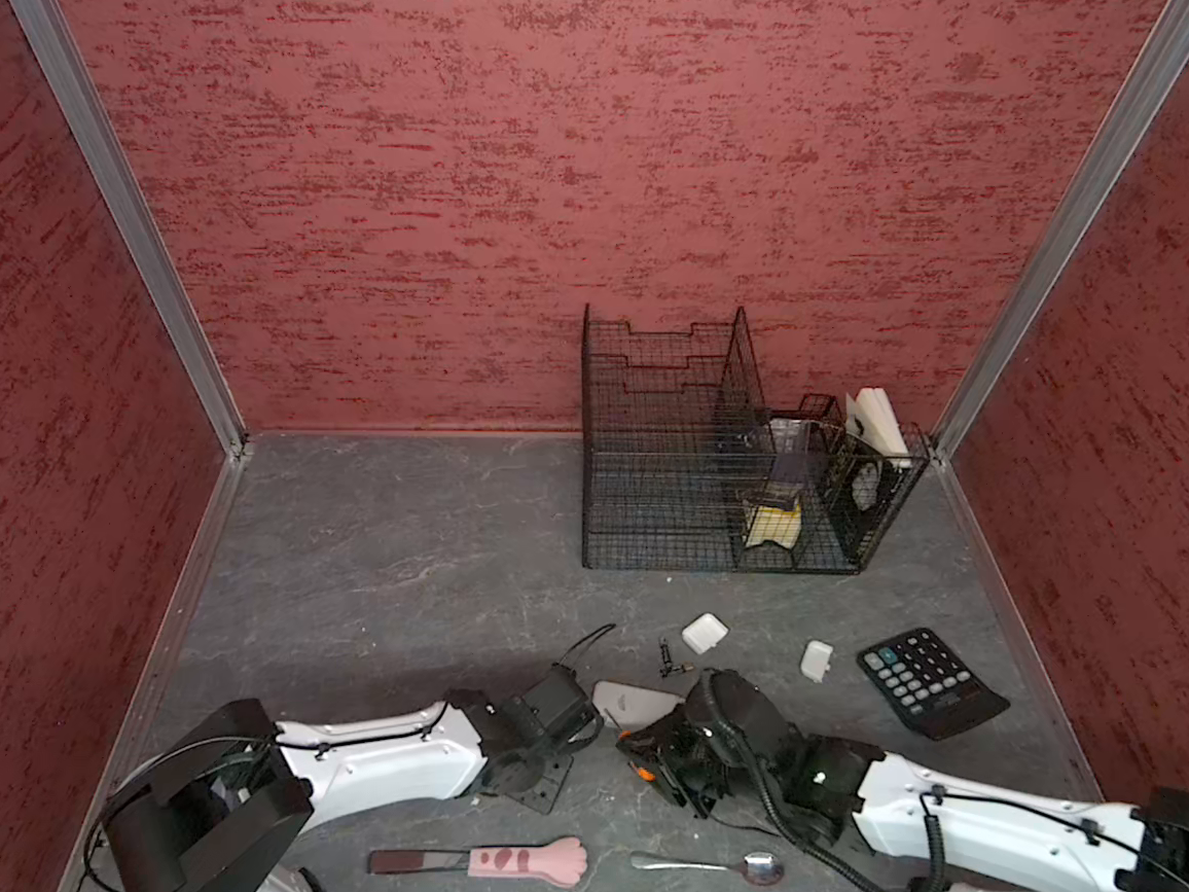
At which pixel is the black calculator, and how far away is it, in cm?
(921, 675), 94.4 cm
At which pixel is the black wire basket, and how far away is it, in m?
(686, 466), 1.205 m
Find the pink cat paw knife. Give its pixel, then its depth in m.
(564, 861), 0.795 m
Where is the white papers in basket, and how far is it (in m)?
(869, 414), 0.993 m
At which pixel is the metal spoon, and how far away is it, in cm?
(760, 865), 80.0 cm
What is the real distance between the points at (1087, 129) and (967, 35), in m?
0.220
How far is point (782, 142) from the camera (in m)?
0.899
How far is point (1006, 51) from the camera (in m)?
0.826
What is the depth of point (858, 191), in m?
0.946
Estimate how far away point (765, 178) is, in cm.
92.9
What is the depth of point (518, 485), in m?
1.181
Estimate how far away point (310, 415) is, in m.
1.248
